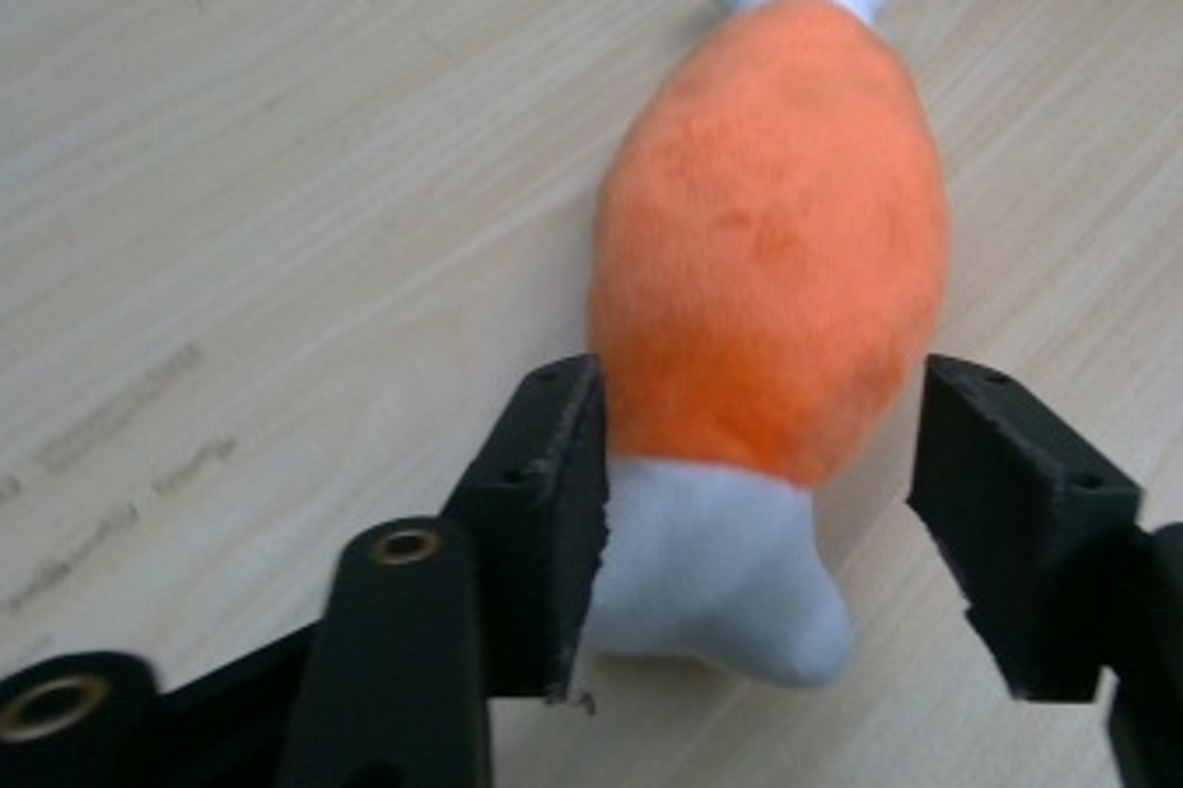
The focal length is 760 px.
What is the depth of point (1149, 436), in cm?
18.0
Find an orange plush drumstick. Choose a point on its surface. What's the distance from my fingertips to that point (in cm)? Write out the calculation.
Where the fingertips would meet: pixel (761, 418), depth ≈ 11.4 cm
Orange plush drumstick: pixel (764, 288), depth ≈ 13.5 cm
Forward = object depth − fingertip depth = 13.5 − 11.4 = 2.1 cm
Right of the fingertips ≈ 0.2 cm
Down from the fingertips ≈ -2.2 cm
Total distance = √(forward² + right² + down²) = √(2.1² + 0.2² + (-2.2)²) = 3.0 cm
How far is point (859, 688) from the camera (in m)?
0.154
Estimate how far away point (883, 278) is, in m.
0.142
